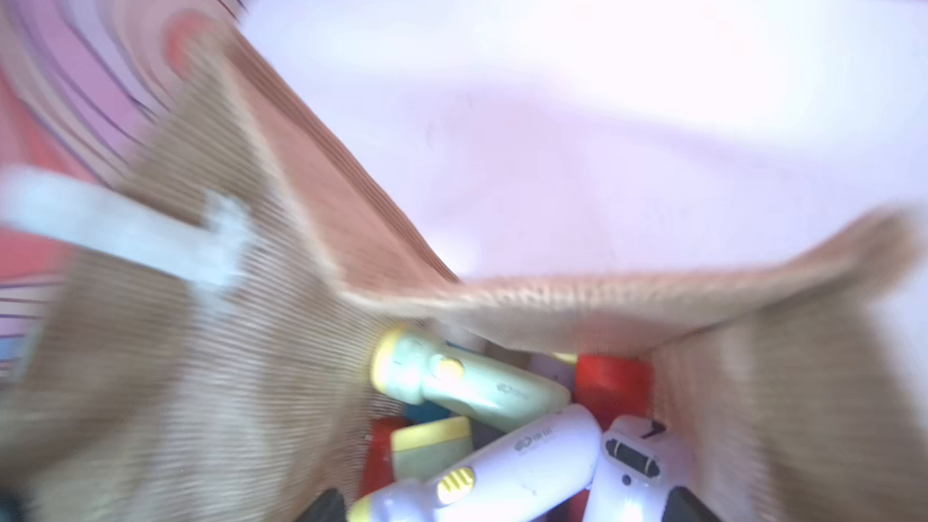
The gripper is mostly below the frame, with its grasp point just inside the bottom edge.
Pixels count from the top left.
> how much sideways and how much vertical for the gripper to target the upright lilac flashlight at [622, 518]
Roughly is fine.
5 centimeters right, 5 centimeters down
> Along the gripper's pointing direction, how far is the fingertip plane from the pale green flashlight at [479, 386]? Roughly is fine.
11 centimeters
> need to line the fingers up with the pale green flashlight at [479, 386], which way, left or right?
Left
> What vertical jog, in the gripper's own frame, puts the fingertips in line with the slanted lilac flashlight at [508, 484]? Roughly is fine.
6 centimeters down
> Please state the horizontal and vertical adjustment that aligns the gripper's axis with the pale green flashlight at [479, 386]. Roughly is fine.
2 centimeters left, 5 centimeters down
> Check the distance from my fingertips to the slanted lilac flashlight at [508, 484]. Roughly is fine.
8 centimeters
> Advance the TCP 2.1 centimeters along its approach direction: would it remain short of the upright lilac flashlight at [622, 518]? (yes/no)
Yes
